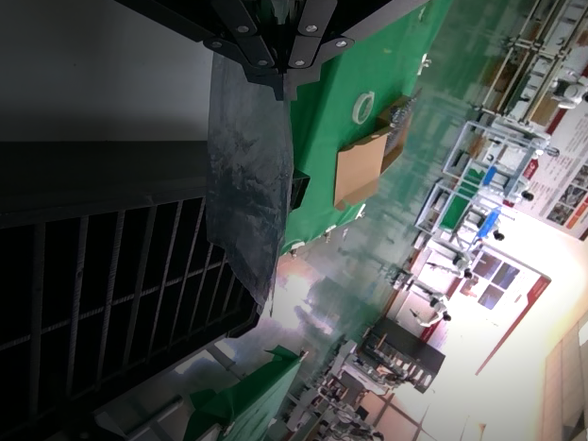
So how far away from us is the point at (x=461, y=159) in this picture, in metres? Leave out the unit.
6.2
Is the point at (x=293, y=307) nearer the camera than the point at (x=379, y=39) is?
No.
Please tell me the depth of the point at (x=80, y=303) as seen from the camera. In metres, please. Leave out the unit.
0.4
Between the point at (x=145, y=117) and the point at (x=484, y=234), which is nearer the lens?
point at (x=145, y=117)
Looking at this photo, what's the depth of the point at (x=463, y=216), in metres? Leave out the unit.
6.1
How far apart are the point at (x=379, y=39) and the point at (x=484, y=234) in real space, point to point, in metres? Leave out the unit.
5.8
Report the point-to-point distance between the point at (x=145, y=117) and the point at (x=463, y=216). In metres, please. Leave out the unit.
6.3
